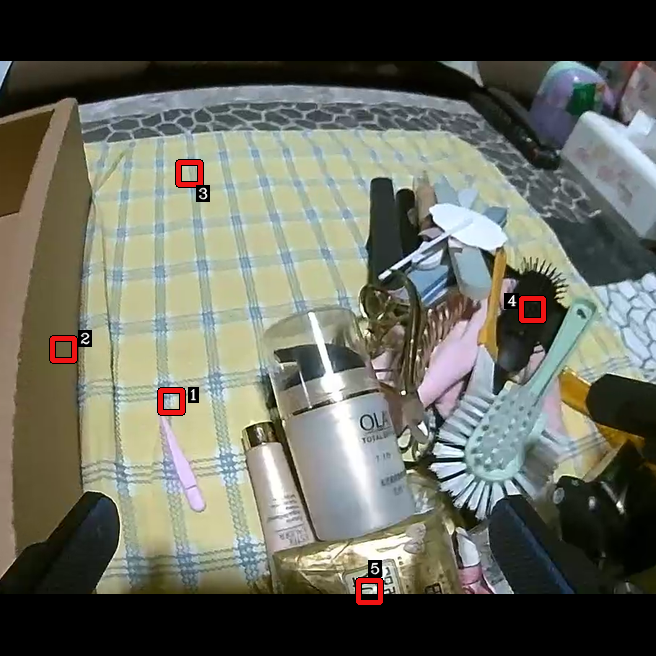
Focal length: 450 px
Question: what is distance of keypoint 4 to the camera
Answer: 288 millimeters

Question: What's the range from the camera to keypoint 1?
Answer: 224 millimeters

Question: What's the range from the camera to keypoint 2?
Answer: 188 millimeters

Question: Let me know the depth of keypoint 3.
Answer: 354 millimeters

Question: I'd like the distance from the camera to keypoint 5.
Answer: 152 millimeters

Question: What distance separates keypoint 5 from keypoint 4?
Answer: 219 millimeters

